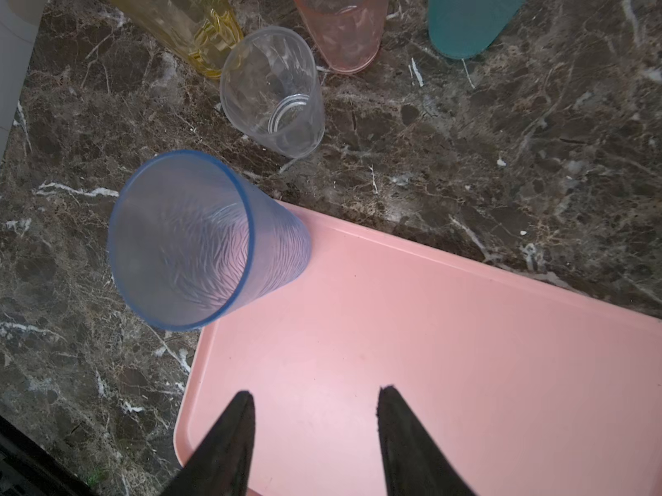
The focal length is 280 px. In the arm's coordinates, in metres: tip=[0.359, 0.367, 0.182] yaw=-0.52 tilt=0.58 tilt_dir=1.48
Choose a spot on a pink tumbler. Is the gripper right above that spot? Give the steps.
Pink tumbler: at (343, 23)
Spot straight below the gripper: (361, 315)
Offset right in the image ≈ -0.004 m
Offset up in the image ≈ 0.202 m
Image right, in the arm's axes = (cos(yaw), sin(yaw)) = (cos(-0.52), sin(-0.52)) = (0.868, -0.497)
Image up, in the arm's axes = (-sin(yaw), cos(yaw)) = (0.497, 0.868)
Move = offset right × image right + offset up × image up = -0.004 × (0.868, -0.497) + 0.202 × (0.497, 0.868) = (0.097, 0.177) m
New position = tip + move = (0.359, 0.367) + (0.097, 0.177) = (0.456, 0.544) m
Length of the move = √(0.097² + 0.177²) = 0.202 m
Lined up (within 0.02 m)? 0.202 ≥ 0.02, so no
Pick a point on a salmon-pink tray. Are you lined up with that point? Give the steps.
Salmon-pink tray: at (558, 391)
Spot straight below the gripper: (361, 315)
Offset right in the image ≈ 0.150 m
Offset up in the image ≈ -0.048 m
Image right, in the arm's axes = (cos(yaw), sin(yaw)) = (cos(-0.52), sin(-0.52)) = (0.868, -0.497)
Image up, in the arm's axes = (-sin(yaw), cos(yaw)) = (0.497, 0.868)
Move = offset right × image right + offset up × image up = 0.150 × (0.868, -0.497) + (-0.048) × (0.497, 0.868) = (0.106, -0.116) m
New position = tip + move = (0.359, 0.367) + (0.106, -0.116) = (0.465, 0.251) m
Length of the move = √(0.106² + (-0.116)²) = 0.157 m
Lined up (within 0.02 m)? 0.157 ≥ 0.02, so no
